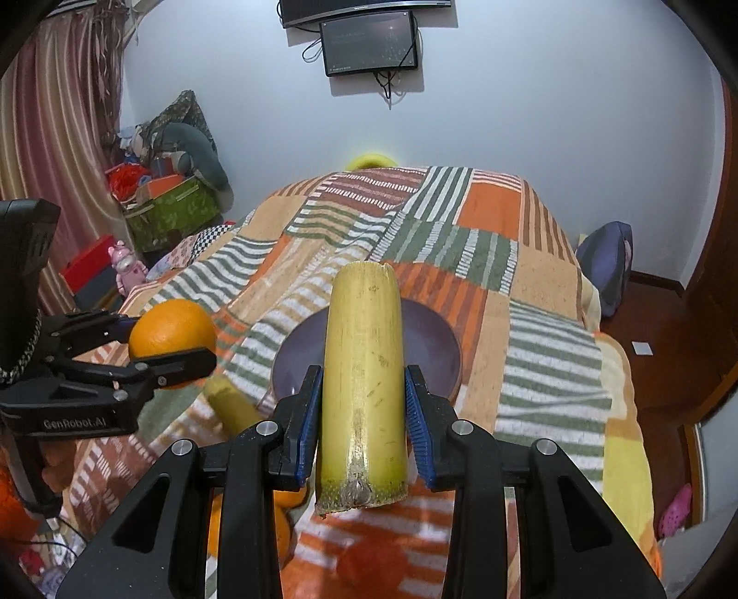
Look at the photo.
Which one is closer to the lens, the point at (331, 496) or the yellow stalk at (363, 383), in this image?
The point at (331, 496).
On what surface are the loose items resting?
A bed with a patchwork-patterned cover.
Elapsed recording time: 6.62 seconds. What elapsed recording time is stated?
6.62 seconds.
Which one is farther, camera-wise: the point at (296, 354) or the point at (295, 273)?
The point at (295, 273).
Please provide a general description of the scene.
A black gripper with blue pads holds a pale yellow, cylindrical stalk-like object upright in the foreground, while a second gripper on the left holds an orange fruit. Further orange fruits, another yellow stalk-like piece and a dark round plate or similar object lie beyond. A dark screen is mounted on the pale wall, and assorted belongings are piled near a curtain on the left.
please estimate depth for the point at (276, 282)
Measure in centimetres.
42.1cm.
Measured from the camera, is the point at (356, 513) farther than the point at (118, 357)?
No.
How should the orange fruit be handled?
Grip it gently to avoid bruising.
